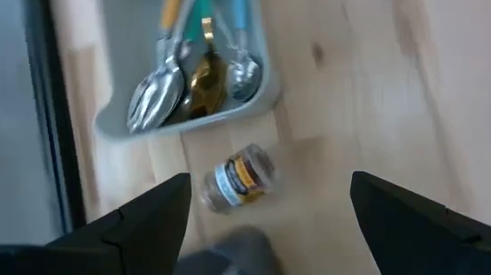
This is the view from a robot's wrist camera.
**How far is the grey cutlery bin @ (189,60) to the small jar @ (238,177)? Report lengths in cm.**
11.2 cm.

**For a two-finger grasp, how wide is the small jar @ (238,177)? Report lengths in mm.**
37 mm.

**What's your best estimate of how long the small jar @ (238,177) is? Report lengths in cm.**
6.4 cm.

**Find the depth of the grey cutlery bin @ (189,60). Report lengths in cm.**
25.1 cm.

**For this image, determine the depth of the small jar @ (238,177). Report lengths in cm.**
22.0 cm.

